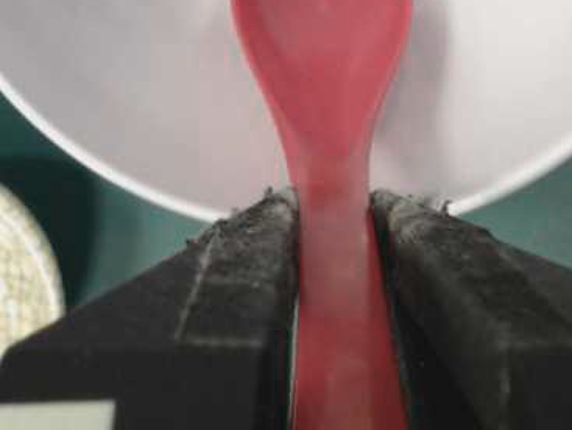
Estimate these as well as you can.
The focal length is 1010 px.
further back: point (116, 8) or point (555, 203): Point (555, 203)
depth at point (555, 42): 20cm
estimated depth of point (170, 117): 22cm
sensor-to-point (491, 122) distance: 20cm
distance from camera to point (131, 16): 23cm
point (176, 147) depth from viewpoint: 21cm
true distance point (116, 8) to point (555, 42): 10cm
